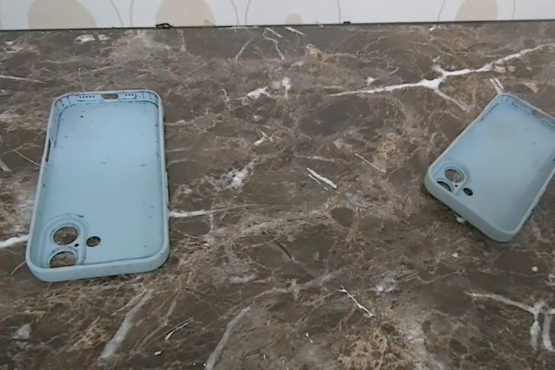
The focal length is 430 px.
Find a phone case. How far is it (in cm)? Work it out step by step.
Location: (98, 230)
Opposite edges: (38, 187), (166, 184)
Apparent size = sqrt((166 - 38)^2 + (187 - 184)^2) = 128 px
True size: about 7.9 cm
Distance = focal length * true size / apparent size = 430 * 7.9 / 128 = 26.5 cm
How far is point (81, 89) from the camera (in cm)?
33.4
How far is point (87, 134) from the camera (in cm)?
30.4
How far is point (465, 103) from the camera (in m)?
0.388
